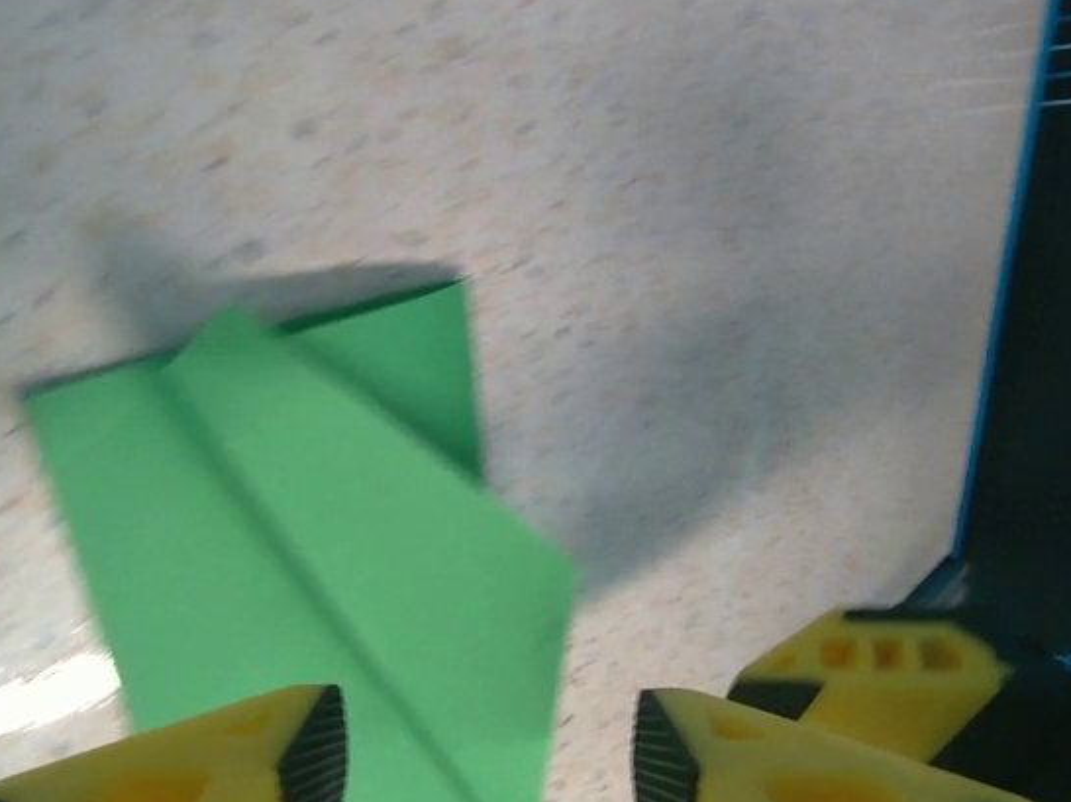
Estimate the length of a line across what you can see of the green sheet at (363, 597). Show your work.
Actual span: about 8.9 cm
Endpoints: (125, 682), (537, 537)
Span in pixels = sqrt((537 - 125)^2 + (682 - 537)^2) = 437 px
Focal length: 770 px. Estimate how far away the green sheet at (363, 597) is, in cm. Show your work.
Distance from the camera = focal length * actual span / span in pixels = 770 * 8.9 / 437 = 15.7 cm
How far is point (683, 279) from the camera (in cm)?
25.3
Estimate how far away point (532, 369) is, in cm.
20.9
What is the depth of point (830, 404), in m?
0.365
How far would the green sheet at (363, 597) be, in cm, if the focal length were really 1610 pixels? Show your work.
Distance from the camera = focal length * actual span / span in pixels = 1610 * 8.9 / 437 = 32.8 cm
